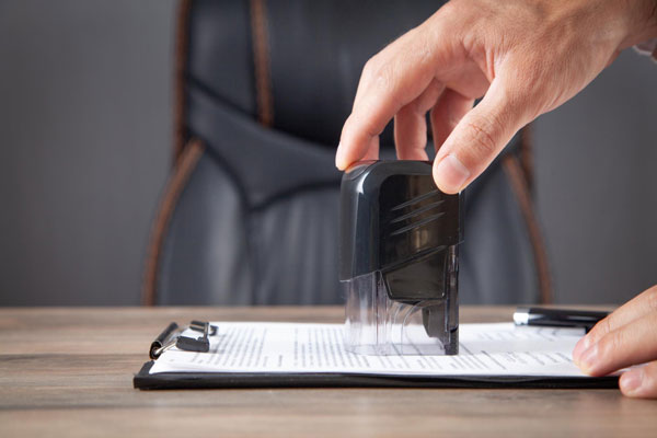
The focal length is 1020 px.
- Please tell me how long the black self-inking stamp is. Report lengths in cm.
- 9.0 cm
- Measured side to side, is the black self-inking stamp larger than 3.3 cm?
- yes
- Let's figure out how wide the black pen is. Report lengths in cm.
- 1.0 cm
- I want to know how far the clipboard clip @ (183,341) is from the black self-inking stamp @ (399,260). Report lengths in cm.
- 10.7 cm
